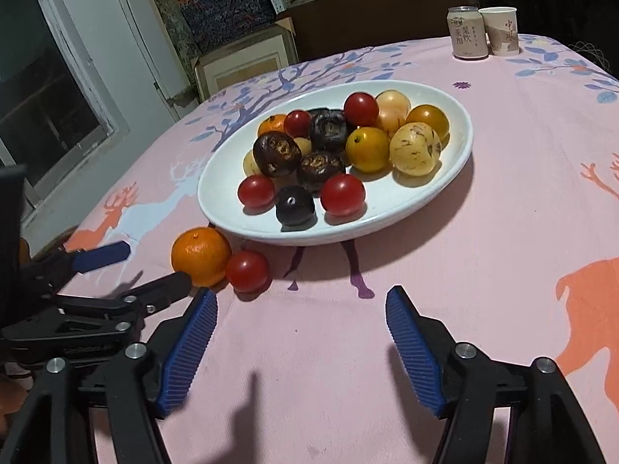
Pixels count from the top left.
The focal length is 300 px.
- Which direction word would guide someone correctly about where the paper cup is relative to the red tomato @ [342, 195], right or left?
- Right
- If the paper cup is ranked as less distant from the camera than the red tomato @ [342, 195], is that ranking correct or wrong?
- Wrong
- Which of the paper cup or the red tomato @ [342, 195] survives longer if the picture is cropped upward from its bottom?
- The paper cup
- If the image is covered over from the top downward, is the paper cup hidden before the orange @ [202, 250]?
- Yes
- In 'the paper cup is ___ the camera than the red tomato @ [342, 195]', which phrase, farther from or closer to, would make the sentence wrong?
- Closer to
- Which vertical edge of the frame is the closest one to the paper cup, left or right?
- Right
